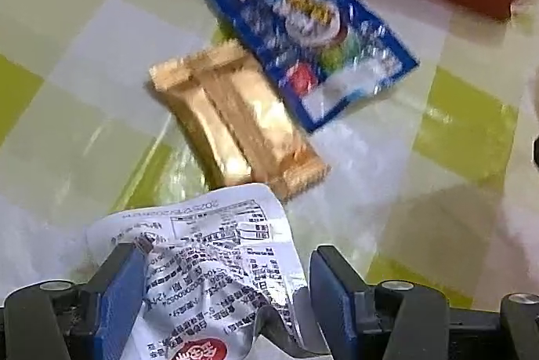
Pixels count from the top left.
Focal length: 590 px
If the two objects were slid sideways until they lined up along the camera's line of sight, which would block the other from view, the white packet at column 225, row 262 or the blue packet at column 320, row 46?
the white packet
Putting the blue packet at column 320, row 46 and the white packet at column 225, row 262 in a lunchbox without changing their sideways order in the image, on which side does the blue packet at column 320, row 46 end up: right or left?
right
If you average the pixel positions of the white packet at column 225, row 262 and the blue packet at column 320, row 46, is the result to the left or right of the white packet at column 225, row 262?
right
